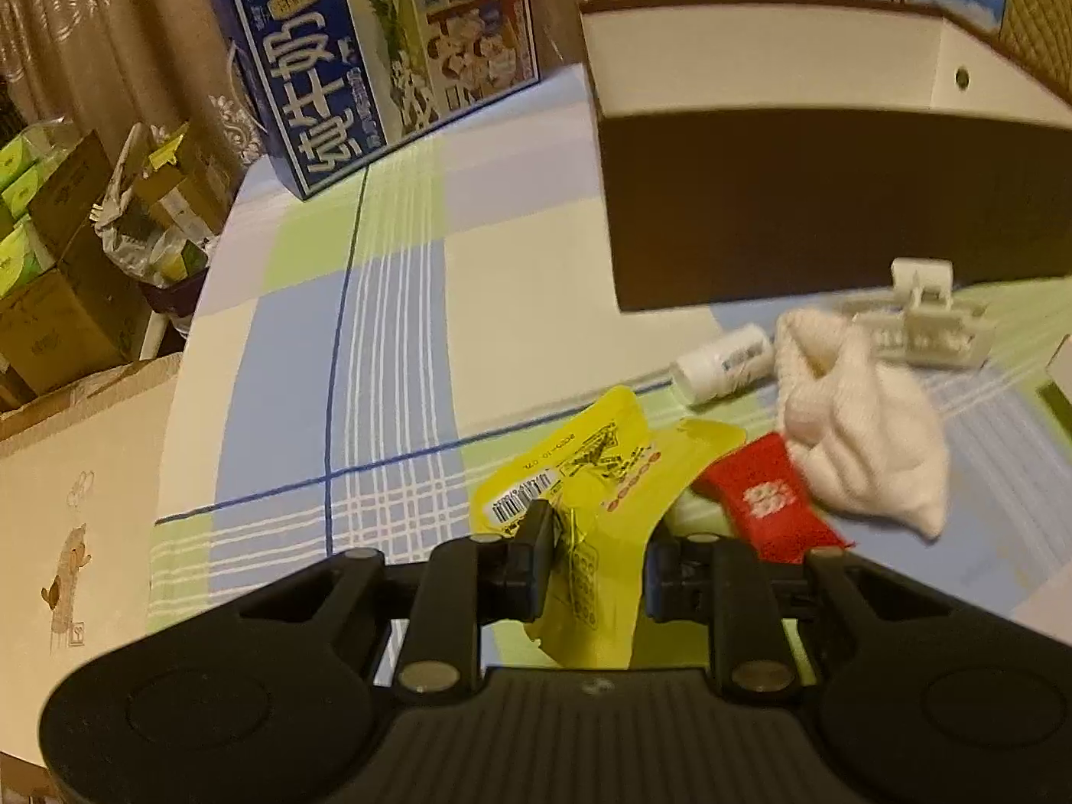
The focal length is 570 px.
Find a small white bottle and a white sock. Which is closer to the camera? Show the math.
Small white bottle: pixel (723, 365), depth: about 26.3 cm
White sock: pixel (855, 425), depth: about 20.1 cm
Comparison: 20.1 < 26.3
Closer to the camera: white sock
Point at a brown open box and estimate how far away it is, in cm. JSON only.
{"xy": [841, 212], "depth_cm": 26.7}
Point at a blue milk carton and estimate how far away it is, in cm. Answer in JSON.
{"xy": [381, 35], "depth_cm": 40.1}
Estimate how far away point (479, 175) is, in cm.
43.4
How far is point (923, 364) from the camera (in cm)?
27.1
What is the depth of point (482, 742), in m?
0.049
